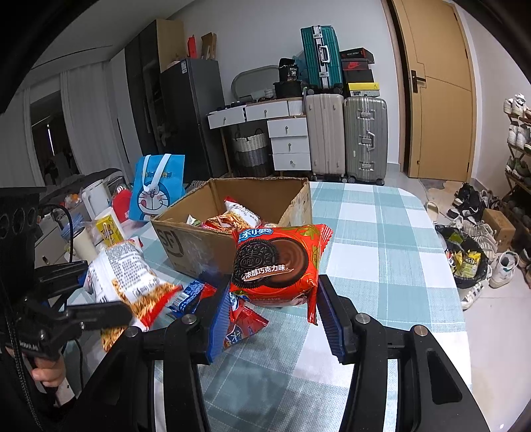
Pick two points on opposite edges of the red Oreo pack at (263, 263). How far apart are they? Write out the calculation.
True size ≈ 4.8 cm
Edges: (234, 258), (318, 274)
Size in the image = √((318 - 234)² + (274 - 258)²) = 86 px
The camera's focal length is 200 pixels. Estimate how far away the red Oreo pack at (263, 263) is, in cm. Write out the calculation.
Depth = focal length × true size / size in the image = 200 × 4.8 / 86 = 11.2 cm
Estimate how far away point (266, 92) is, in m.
1.821
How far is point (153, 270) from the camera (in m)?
0.355
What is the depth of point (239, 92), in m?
2.028
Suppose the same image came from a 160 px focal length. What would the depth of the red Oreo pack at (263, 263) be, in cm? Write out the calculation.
Depth = focal length × true size / size in the image = 160 × 4.8 / 86 = 8.9 cm
